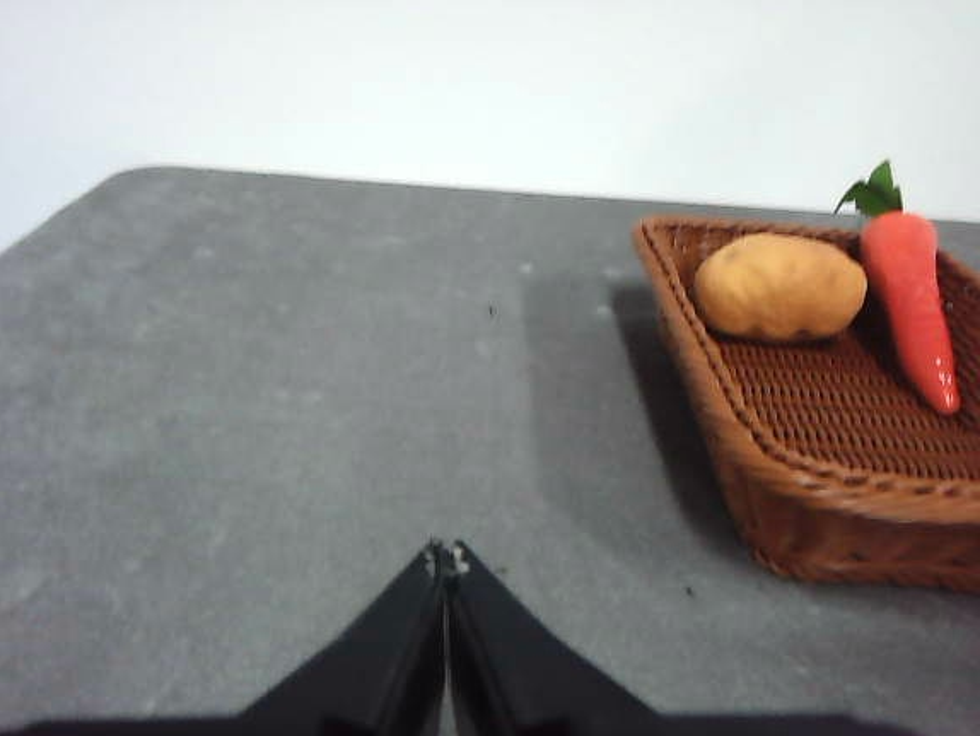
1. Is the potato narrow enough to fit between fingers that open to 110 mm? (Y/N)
Y
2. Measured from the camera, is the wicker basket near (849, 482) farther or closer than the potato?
closer
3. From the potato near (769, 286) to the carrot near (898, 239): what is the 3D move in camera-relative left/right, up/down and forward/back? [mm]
right by 82 / up by 30 / forward by 20
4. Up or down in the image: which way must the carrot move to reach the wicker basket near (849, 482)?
down
